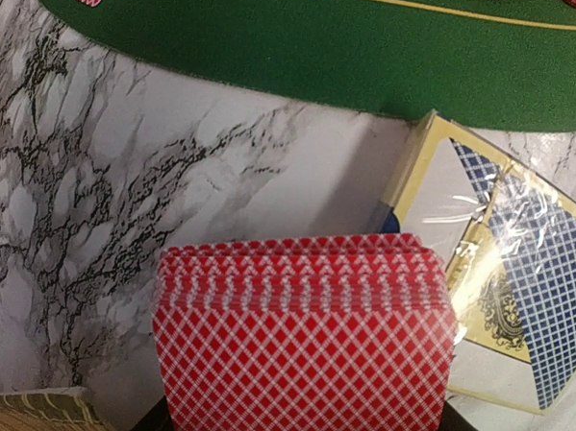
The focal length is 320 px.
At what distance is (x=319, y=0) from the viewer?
0.083 m

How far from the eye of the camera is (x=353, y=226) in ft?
0.305

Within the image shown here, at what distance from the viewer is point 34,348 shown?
12.1cm

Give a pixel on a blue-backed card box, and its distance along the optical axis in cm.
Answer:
[499, 312], 7.5 cm

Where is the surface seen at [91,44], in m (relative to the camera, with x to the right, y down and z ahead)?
(-0.074, -0.064, 0.095)

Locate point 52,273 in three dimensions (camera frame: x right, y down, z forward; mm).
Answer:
(-100, 24, 111)

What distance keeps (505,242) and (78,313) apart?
0.506 ft

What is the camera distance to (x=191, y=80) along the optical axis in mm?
93

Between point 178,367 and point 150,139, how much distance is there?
71 millimetres

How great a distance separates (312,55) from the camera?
86 millimetres

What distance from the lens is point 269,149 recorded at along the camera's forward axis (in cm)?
9.3

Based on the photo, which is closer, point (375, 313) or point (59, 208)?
point (375, 313)

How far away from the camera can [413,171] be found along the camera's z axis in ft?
0.243

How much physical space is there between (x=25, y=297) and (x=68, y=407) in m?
0.065

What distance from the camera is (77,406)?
82 mm

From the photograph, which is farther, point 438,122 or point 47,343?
point 47,343

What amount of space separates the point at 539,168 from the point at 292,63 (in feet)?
0.279

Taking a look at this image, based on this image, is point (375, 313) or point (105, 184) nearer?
point (375, 313)
